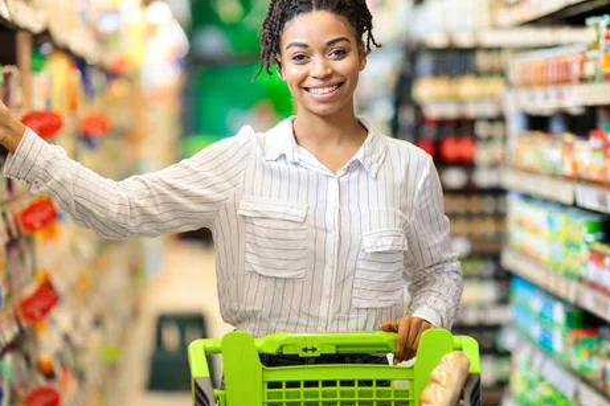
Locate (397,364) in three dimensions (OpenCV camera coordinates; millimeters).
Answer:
(204, 356, 2573)

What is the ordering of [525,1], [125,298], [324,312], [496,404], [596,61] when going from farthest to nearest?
[125,298] → [496,404] → [525,1] → [596,61] → [324,312]

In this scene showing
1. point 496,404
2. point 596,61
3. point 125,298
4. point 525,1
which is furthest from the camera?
point 125,298

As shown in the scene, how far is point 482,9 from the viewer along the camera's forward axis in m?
7.54

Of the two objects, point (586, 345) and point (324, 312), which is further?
point (586, 345)

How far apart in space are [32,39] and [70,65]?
1187mm

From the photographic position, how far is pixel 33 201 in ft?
15.0

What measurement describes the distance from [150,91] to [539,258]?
29.5 feet

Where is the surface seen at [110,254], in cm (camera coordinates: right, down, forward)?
(-137, 36, 822)

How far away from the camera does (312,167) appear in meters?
2.72

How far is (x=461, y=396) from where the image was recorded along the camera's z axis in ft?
7.58

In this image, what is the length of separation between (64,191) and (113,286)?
5646 millimetres

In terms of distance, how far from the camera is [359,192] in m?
2.73

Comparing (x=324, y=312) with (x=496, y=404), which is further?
(x=496, y=404)

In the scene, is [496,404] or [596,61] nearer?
[596,61]

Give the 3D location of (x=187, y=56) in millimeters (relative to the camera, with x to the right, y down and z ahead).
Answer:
(-2534, -3160, 25170)

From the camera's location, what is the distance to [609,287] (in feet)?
14.3

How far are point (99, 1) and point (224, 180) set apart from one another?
4.67 meters

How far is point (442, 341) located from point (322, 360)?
44 centimetres

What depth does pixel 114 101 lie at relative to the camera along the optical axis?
830 centimetres

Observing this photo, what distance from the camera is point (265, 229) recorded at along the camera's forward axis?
2723 millimetres

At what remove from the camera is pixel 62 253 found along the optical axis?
5321mm

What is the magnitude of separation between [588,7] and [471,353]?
2704 millimetres
